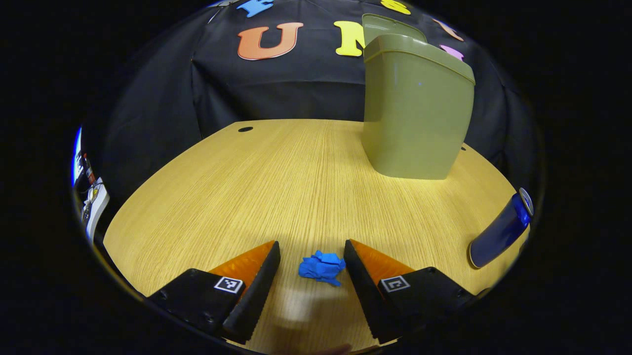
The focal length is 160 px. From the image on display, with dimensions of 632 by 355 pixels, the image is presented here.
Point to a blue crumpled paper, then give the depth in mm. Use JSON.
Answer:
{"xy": [322, 266], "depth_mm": 119}

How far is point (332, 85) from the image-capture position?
526mm

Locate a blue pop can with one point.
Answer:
(501, 229)

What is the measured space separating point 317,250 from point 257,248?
0.06 m

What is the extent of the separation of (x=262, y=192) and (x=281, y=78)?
580 mm

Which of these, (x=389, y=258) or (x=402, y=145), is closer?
(x=389, y=258)

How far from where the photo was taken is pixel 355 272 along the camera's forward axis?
0.10 m

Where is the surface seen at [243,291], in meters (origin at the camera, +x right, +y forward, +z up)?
(-0.041, 0.063, -0.072)

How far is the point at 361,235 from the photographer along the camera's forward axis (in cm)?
15.4

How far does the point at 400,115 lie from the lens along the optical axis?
18.2 centimetres

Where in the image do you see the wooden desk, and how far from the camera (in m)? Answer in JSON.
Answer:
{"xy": [276, 182], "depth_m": 0.230}

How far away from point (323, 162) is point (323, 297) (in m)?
0.23

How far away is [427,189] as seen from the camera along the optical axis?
0.22 meters

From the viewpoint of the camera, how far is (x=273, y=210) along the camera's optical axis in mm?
184

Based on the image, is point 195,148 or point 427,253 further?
point 195,148

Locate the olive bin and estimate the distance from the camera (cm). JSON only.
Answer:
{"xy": [417, 108], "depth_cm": 16.7}

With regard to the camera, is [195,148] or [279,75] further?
[279,75]

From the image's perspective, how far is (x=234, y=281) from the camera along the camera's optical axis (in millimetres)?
65

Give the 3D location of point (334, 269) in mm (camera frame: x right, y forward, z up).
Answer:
(18, 117, -87)

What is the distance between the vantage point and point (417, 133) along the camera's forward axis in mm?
192

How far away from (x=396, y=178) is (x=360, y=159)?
8.5cm
